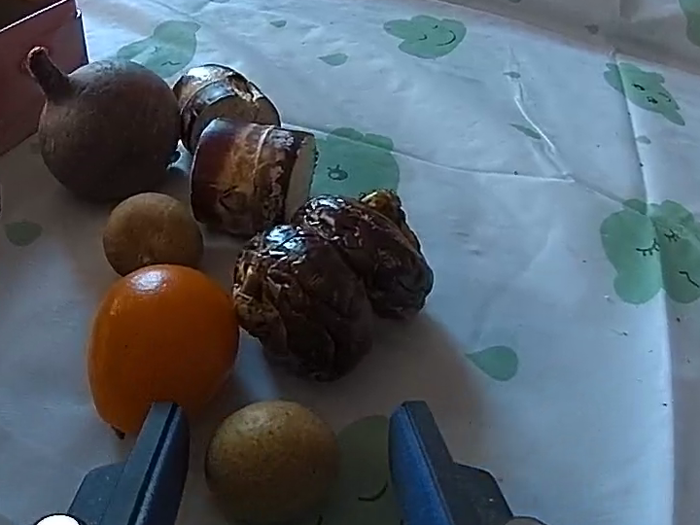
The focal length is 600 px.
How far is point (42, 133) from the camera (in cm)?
17.9
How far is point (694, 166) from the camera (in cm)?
21.9
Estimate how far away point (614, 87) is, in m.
0.271
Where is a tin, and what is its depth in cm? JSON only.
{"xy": [6, 49], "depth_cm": 20.2}
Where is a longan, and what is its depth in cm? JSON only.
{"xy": [271, 465], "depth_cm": 10.3}
